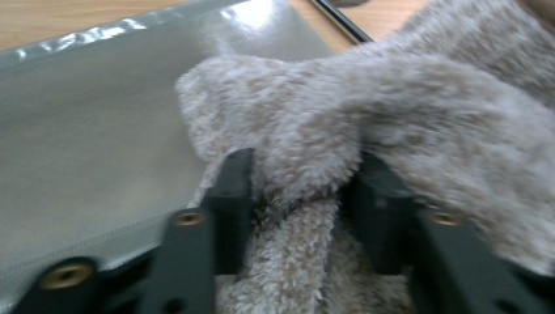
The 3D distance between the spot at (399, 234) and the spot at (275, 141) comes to 4.4 cm.
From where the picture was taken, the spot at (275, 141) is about 9.1 cm away.
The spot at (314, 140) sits 8.6 cm from the camera.
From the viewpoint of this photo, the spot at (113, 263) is 12.4 cm away.
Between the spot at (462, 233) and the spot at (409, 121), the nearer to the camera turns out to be the spot at (462, 233).
